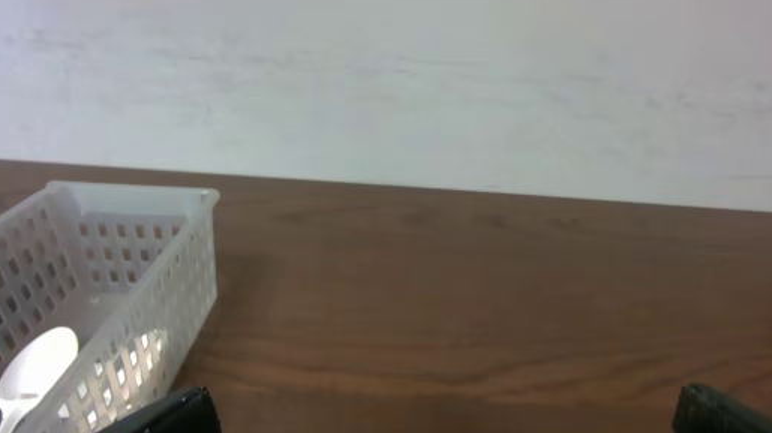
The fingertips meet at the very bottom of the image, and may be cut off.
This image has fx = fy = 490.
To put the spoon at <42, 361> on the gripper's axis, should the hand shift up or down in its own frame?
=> down
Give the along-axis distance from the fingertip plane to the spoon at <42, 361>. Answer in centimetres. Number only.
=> 16.8
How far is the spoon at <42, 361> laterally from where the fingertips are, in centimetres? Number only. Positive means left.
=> 24.5
